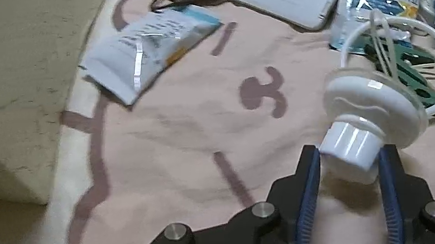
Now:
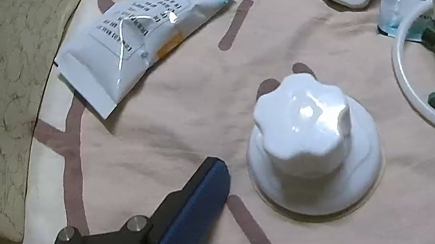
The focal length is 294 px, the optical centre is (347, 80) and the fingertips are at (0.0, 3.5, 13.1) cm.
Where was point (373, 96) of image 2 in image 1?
[322, 91]
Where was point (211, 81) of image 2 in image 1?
[206, 78]
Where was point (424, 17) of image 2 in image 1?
[365, 35]
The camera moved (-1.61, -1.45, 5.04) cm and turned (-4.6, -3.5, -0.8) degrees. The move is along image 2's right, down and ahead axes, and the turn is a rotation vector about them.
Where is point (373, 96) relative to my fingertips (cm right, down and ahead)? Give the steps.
Same point in image 1: (322, 91)
Lens distortion: small
Without the rotation = (322, 91) rotated by (4.6, 3.5, 0.8) degrees = (340, 67)
Shift in x = 340 - 373 = -33 px
Pixels from centre = 340 - 347 = -7 px
Depth = (focal length · move right - pixels from centre · move ahead) / shift = (294 · (-1.61) - (-7) · 5.04) / (-33) = (-473.34 - (-35.28)) / (-33) = -438.06 / (-33) = 13.3 cm
Right of the camera = (x - centre x) · depth / focal length = (373 - 347) · 13.3 / 294 = 1.2 cm
Down from the camera = (y - centre y) · depth / focal length = (96 - 80) · 13.3 / 294 = 0.7 cm
Offset = (right, down, depth) - fingertips = (1.2, 0.7, 13.3) - (0.0, 3.5, 13.1) = (1.2, -2.8, 0.2) cm
Between the fingers? no
